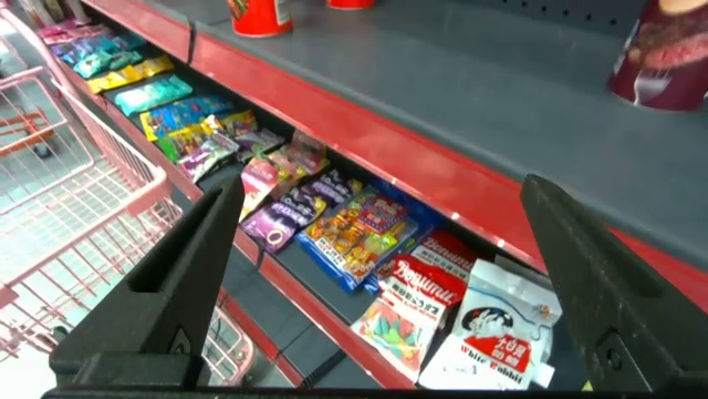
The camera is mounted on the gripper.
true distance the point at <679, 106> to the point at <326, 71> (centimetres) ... 26
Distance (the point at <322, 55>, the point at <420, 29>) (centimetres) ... 14
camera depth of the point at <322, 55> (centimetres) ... 33
